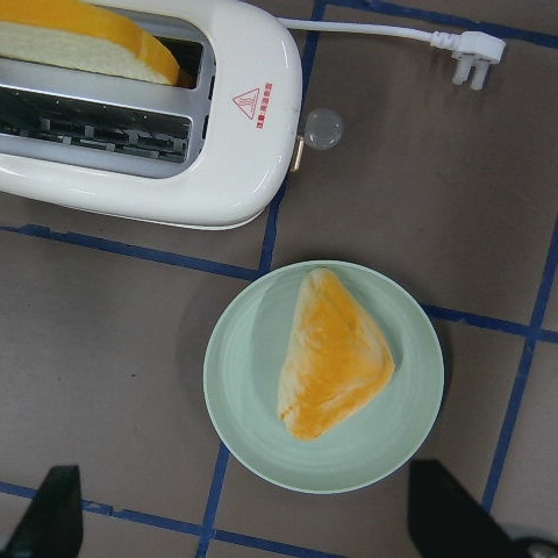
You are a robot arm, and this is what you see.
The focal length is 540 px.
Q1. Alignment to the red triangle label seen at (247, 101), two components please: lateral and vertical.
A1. 1 inch to the right / 6 inches up

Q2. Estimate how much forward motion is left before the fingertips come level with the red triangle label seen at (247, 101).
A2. About 6 inches

